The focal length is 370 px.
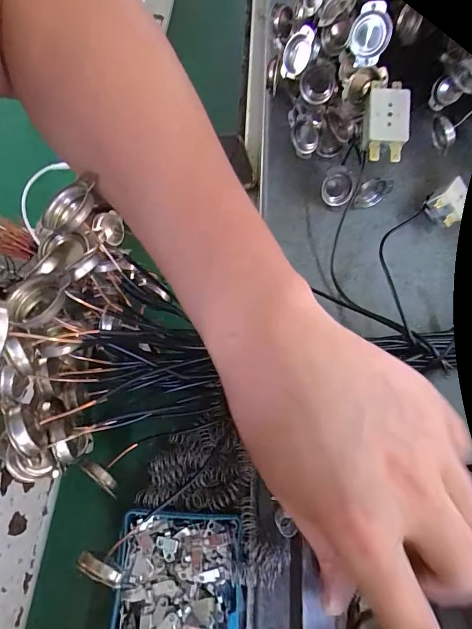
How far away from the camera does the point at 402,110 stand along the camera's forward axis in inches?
10.66

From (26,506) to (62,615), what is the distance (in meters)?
0.07

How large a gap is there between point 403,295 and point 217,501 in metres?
0.21

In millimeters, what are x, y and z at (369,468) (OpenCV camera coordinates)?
(48, 55, 134)

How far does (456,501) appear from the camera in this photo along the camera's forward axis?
0.14 meters

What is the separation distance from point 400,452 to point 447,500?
0.081 ft

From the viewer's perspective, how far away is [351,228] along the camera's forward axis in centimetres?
32.0

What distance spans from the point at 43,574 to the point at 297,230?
1.000ft

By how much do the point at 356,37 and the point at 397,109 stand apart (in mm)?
74

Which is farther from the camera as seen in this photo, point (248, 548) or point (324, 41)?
point (324, 41)

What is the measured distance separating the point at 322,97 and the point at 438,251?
0.541 ft

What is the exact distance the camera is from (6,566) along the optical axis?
0.22 metres

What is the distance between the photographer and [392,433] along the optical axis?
14.0 centimetres

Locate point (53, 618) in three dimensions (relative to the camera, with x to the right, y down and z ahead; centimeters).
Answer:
(-11.0, 18.3, 22.3)

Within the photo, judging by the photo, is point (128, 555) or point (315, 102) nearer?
point (128, 555)

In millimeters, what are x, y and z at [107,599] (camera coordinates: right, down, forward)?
(-78, 173, 226)

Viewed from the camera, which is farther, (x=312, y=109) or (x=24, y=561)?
(x=312, y=109)

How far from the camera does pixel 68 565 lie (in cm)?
23.5

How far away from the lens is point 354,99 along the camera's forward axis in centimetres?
29.6

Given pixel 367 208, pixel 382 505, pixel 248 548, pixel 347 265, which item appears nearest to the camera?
pixel 382 505

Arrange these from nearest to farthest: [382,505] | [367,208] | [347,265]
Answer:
[382,505]
[347,265]
[367,208]

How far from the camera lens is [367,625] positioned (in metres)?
0.16

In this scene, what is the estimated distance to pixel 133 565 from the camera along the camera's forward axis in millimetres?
216
